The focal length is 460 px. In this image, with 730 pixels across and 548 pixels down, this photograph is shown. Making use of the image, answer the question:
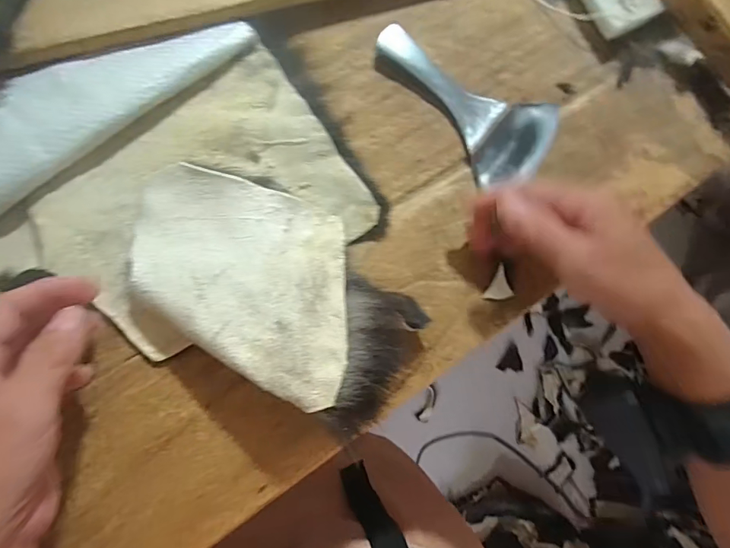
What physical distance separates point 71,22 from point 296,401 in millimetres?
263

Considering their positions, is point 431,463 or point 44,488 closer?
point 44,488

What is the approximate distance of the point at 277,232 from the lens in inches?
11.19

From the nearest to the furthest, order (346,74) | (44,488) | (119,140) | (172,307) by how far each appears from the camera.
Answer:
(44,488), (172,307), (119,140), (346,74)

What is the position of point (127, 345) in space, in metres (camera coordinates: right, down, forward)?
(-0.145, 0.044, 0.274)

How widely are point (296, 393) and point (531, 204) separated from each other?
16.6 centimetres

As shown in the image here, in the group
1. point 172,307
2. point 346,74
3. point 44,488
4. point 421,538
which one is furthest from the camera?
point 421,538

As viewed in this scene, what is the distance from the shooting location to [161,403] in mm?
272

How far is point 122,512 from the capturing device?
259 mm

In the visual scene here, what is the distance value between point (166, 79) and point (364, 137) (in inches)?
5.09

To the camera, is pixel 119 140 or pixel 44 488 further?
pixel 119 140

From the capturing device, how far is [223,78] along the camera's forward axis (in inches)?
11.81

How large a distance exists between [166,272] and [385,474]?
1.329ft

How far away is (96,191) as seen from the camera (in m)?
0.28

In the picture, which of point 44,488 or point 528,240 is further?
point 528,240

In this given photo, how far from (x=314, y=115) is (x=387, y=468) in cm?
44.5

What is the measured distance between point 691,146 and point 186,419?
0.41 meters

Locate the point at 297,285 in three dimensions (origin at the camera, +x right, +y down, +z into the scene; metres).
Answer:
(-0.040, 0.007, 0.269)

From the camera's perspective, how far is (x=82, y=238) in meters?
0.27

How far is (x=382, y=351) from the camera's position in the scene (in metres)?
0.25

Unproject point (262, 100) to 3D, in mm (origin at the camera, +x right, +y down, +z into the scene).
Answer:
(-67, -113, 299)

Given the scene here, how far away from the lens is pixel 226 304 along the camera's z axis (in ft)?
0.86

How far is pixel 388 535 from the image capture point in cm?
40.0
